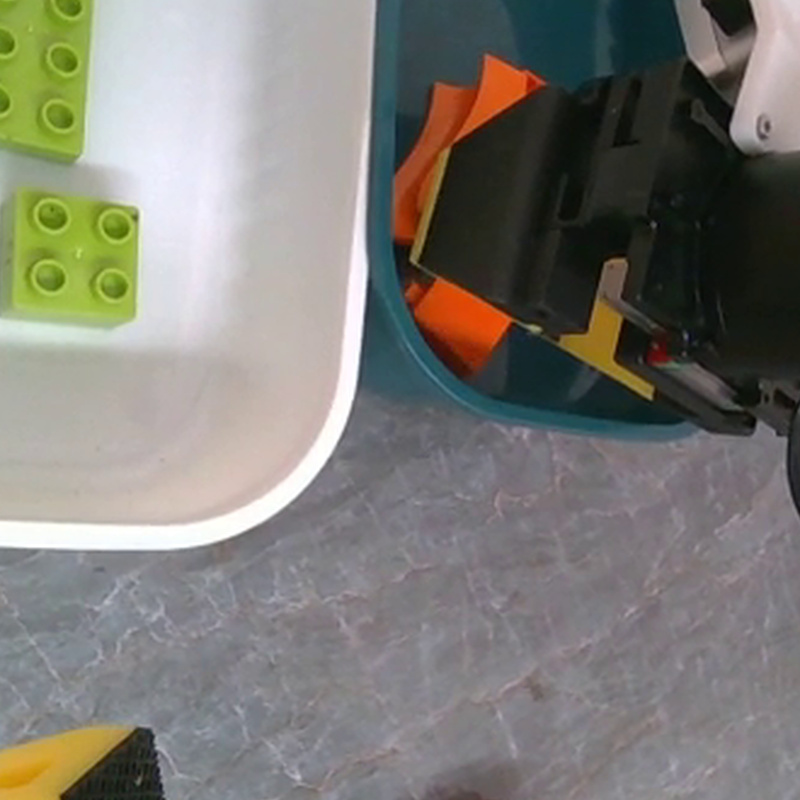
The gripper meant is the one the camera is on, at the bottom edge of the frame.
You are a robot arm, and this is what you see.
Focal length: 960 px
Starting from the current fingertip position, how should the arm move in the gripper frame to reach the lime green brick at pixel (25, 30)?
12.7 cm to the left, 5.6 cm up, 20.4 cm forward
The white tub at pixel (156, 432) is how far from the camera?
approximately 27.8 cm
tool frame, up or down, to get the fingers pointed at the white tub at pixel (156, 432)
down
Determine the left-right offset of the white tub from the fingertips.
9.9 cm to the left
